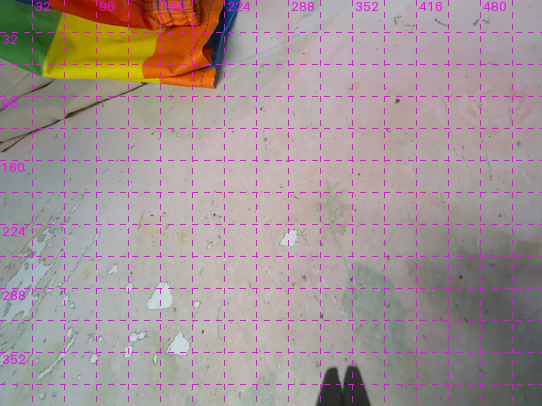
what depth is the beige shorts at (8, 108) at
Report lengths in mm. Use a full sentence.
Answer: From where the picture was taken, the beige shorts at (8, 108) are about 379 millimetres away.
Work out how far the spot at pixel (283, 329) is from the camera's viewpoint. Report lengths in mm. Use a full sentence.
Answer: Along the camera's viewing axis, the spot at pixel (283, 329) is 184 millimetres out.
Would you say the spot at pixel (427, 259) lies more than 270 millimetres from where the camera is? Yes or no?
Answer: no
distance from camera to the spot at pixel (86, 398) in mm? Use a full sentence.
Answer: As far as I can tell, the spot at pixel (86, 398) is 242 millimetres from the camera.
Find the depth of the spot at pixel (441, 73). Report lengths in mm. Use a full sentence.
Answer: As far as I can tell, the spot at pixel (441, 73) is 179 millimetres from the camera.
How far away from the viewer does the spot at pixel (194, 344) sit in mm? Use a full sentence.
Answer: In this image, the depth of the spot at pixel (194, 344) is roughly 211 millimetres.
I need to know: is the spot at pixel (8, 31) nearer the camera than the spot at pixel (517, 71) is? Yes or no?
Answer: no
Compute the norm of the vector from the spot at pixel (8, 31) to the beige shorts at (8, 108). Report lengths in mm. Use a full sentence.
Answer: The distance of the spot at pixel (8, 31) from the beige shorts at (8, 108) is about 133 millimetres.
